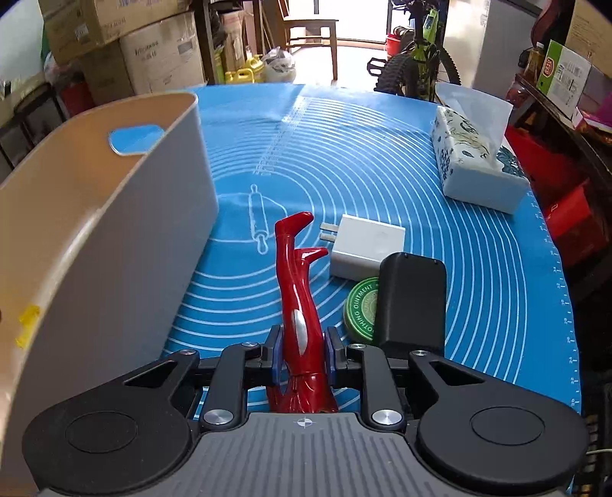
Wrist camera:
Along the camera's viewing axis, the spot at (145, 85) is 69.3 centimetres out.
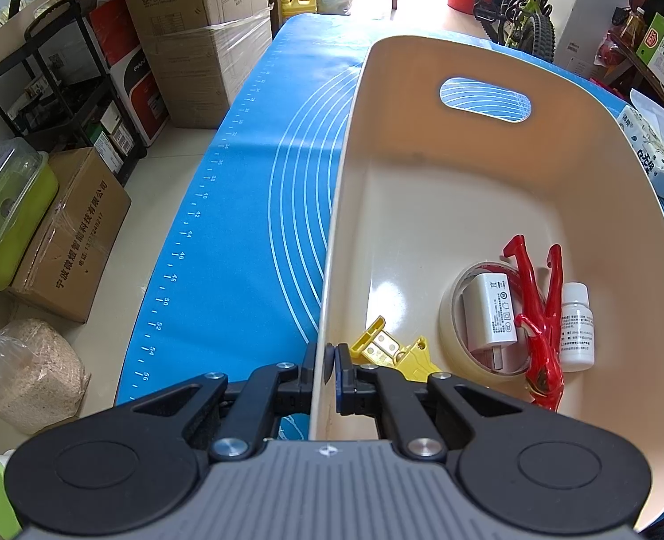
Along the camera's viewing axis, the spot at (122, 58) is 65.1 centimetres out.
